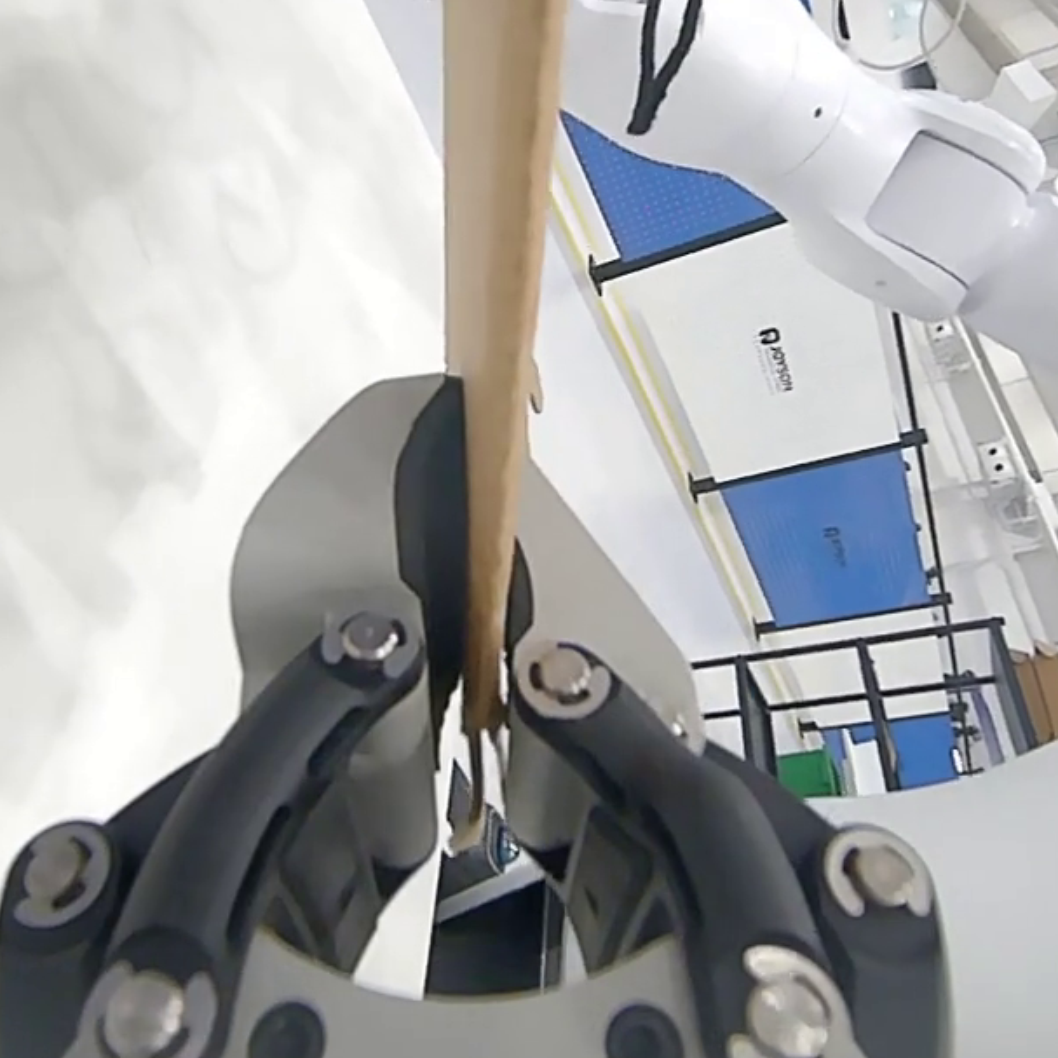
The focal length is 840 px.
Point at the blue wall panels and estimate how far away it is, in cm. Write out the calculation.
Position in the image: (818, 555)
Edges: (749, 560), (919, 522)
Apparent span = sqrt((919 - 749)**2 + (560 - 522)**2) = 174 px
True span ~ 77.5 cm
Distance = focal length * true span / apparent span = 840 * 77.5 / 174 = 374.1 cm
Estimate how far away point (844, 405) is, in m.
3.599
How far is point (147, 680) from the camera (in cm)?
27.2
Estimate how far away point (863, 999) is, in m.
0.063
